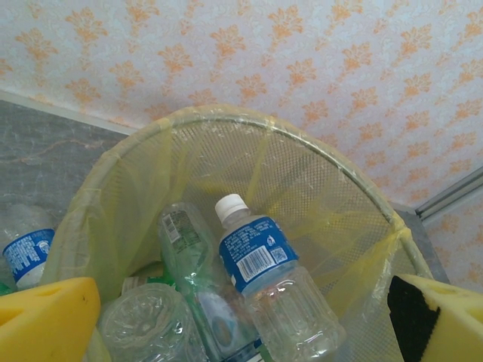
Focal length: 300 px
> how much do we shift the wrist sideways to center the fingers on the white-capped bottle at pixel (299,328)
Measure in mm.
45 right
> The bin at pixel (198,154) is how far from the camera? Measure in mm. Leave out the unit.
265
> if the hand moves 80 mm straight ahead, does it still fall short of the white cap at pixel (232,203)
(Y/N)
Y
> Looking at the image, is the bin situated on the gripper's left or right?
left
> How far forward is the white-capped bottle at pixel (299,328), measured from the fingertips along where the gripper points? Measure in mm. Leave out the unit.
87
> Gripper aimed at the white cap at pixel (232,203), within 51 mm? (Y/N)
N
